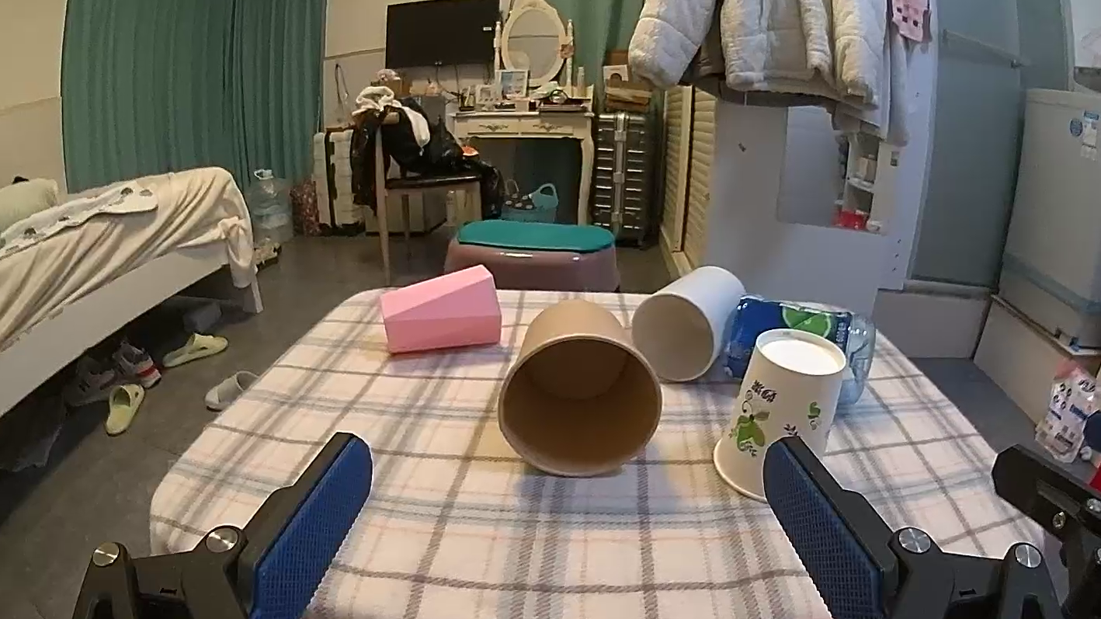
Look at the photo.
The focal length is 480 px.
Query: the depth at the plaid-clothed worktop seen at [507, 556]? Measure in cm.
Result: 20.8 cm
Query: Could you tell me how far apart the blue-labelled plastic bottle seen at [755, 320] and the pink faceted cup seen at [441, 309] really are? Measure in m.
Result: 0.245 m
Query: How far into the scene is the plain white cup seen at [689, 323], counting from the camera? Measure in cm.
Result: 34.4 cm
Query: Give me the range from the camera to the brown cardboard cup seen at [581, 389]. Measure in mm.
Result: 328 mm
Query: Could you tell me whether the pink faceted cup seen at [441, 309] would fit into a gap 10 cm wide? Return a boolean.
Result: True
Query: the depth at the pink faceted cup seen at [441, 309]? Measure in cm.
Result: 38.0 cm
